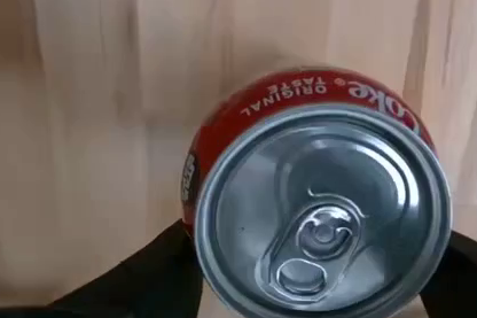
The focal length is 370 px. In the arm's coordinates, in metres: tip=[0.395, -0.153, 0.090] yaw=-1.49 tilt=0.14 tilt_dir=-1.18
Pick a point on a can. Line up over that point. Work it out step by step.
Can: pixel (318, 212)
Going straight down, the gripper lands at: (317, 230)
Gap right in the picture ≈ -0.007 m
Gap up in the picture ≈ 0.019 m
Picture right, in the arm's axes = (cos(yaw), sin(yaw)) = (cos(-1.49), sin(-1.49)) = (0.081, -0.997)
Picture up, in the arm's axes = (-sin(yaw), cos(yaw)) = (0.997, 0.081)
Move = gap right × picture right + gap up × picture up = -0.007 × (0.081, -0.997) + 0.019 × (0.997, 0.081) = (0.018, 0.009) m
New position = tip + move = (0.395, -0.153) + (0.018, 0.009) = (0.413, -0.144) m
Distance to move = √(0.018² + 0.009²) = 0.02012 m
Lined up before moving (within 0.02 m)? 0.02012 ≥ 0.02, so no
